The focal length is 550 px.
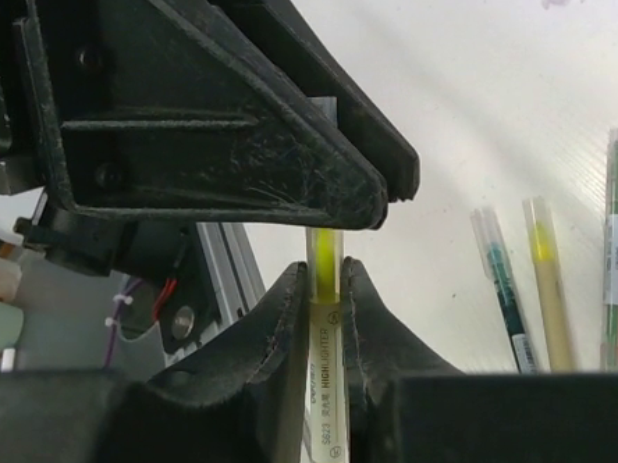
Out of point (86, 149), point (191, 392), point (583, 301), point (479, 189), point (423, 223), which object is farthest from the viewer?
point (423, 223)

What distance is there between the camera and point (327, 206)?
0.411 ft

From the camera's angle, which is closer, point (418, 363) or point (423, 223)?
point (418, 363)

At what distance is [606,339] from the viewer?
0.867 feet

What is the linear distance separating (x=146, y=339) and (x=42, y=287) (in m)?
0.296

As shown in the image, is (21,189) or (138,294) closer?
(21,189)

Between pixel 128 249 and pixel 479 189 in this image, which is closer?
pixel 479 189

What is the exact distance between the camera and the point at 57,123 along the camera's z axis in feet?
0.446

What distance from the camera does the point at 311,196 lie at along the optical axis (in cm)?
12.6

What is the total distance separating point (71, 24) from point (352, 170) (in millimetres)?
76

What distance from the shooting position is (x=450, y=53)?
40.3cm

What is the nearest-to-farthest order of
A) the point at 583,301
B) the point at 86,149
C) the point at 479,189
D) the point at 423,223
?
the point at 86,149, the point at 583,301, the point at 479,189, the point at 423,223

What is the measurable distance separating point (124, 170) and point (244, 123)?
1.61 inches

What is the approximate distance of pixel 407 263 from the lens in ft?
1.207

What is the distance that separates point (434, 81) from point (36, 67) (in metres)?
0.323

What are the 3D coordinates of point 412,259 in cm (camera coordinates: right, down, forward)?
(6.9, 1.8, 36.5)

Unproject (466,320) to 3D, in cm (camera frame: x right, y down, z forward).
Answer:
(9.4, 5.3, 32.4)

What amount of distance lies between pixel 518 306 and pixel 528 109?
0.128m

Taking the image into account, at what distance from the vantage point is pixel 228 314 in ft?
1.547

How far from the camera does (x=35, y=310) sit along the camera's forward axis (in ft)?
2.450

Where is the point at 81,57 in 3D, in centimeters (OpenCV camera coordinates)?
(-5.5, -4.2, 13.4)

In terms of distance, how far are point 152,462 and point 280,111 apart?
9.6 centimetres

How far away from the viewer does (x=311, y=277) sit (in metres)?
0.133
